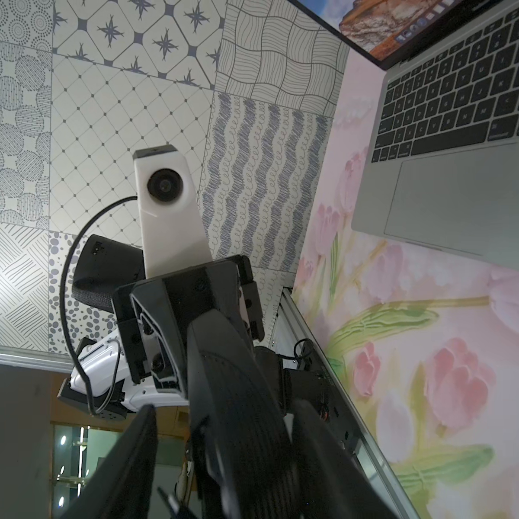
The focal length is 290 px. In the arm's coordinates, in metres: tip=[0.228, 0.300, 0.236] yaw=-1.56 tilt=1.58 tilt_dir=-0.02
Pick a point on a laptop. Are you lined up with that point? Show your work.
Laptop: at (485, 201)
Spot straight below the gripper: (223, 419)
Offset right in the picture ≈ 0.069 m
Offset up in the picture ≈ 0.177 m
Picture right, in the arm's axes = (cos(yaw), sin(yaw)) = (cos(-1.56), sin(-1.56)) = (0.011, -1.000)
Picture up, in the arm's axes = (-sin(yaw), cos(yaw)) = (1.000, 0.011)
Move = offset right × picture right + offset up × picture up = 0.069 × (0.011, -1.000) + 0.177 × (1.000, 0.011) = (0.178, -0.067) m
Target = tip + move = (0.228, 0.300) + (0.178, -0.067) = (0.406, 0.233) m
Length of the move = √(0.178² + (-0.067)²) = 0.190 m
Lined up (within 0.02 m)? 0.190 ≥ 0.02, so no
